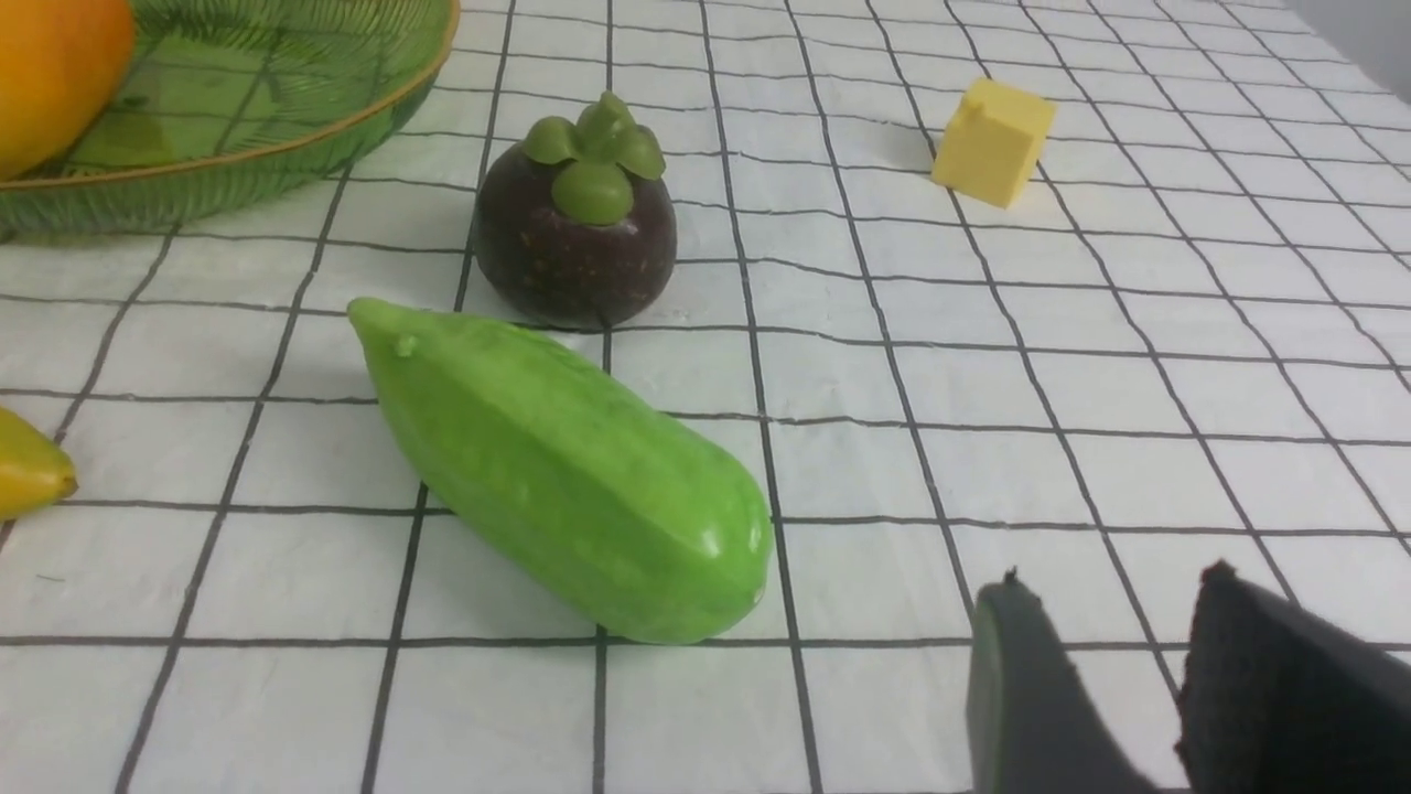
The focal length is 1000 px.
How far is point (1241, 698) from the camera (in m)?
0.10
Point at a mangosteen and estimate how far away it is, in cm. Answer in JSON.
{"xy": [575, 221], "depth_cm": 30.1}
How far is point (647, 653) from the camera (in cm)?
24.8
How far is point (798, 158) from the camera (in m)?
0.44
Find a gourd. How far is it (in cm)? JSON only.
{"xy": [562, 475], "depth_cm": 22.4}
